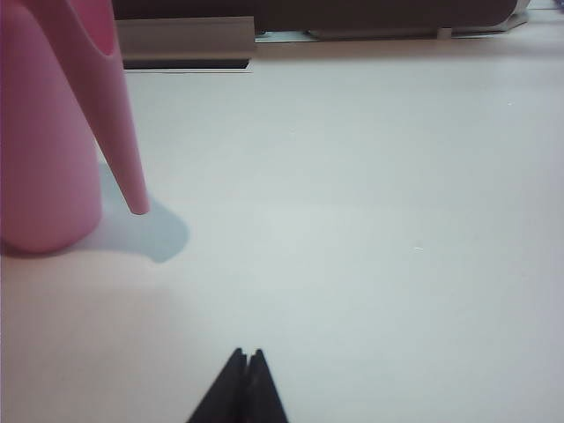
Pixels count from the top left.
Would lining up on the watering can seen at column 48, row 131 mean heading right?
No.
